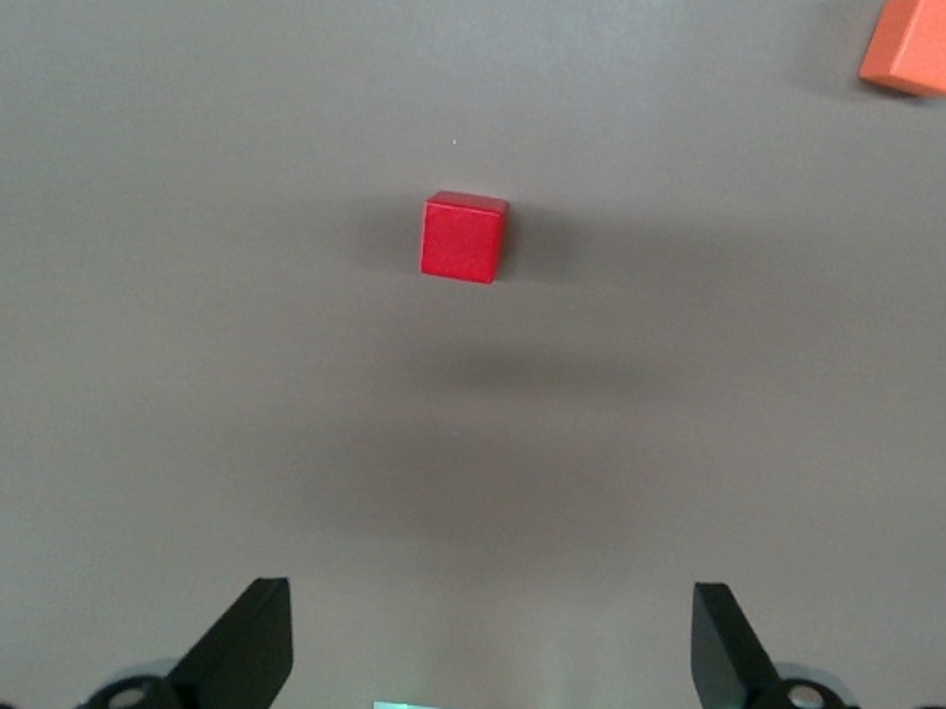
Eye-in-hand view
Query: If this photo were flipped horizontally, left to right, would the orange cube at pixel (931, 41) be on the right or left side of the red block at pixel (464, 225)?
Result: left
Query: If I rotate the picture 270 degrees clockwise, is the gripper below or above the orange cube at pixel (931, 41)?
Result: below
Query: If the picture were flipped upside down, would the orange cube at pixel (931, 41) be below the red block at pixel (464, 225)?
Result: yes
